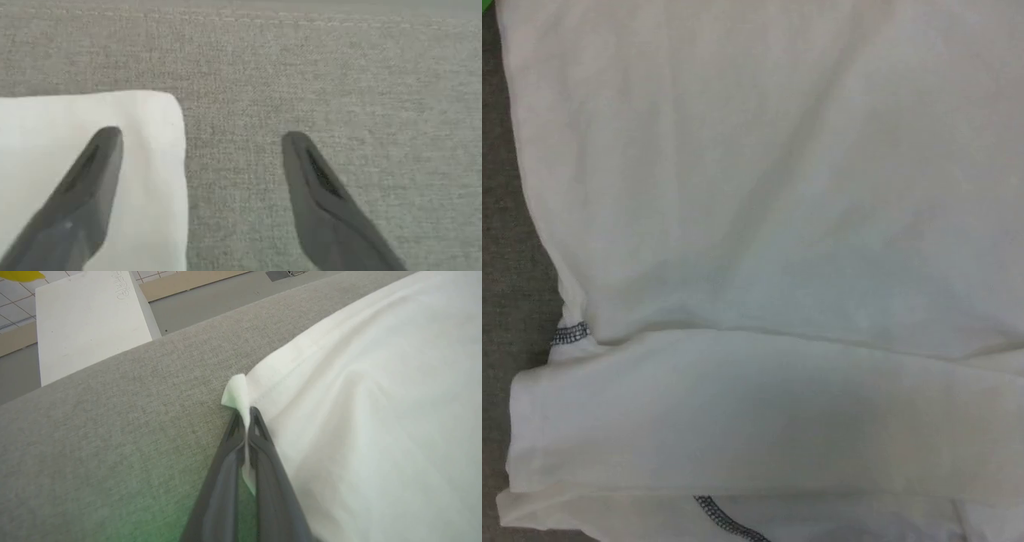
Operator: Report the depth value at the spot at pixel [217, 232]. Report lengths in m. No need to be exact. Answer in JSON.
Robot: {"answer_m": 0.13}
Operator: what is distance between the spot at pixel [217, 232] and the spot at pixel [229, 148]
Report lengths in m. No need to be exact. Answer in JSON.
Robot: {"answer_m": 0.03}
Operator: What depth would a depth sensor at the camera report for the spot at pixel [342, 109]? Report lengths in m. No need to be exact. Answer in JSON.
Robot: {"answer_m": 0.16}
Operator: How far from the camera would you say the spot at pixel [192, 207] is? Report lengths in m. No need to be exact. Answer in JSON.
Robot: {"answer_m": 0.13}
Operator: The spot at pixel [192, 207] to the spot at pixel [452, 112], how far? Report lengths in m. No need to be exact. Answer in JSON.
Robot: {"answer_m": 0.11}
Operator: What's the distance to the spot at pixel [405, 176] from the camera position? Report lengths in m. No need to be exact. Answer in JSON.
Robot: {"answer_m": 0.15}
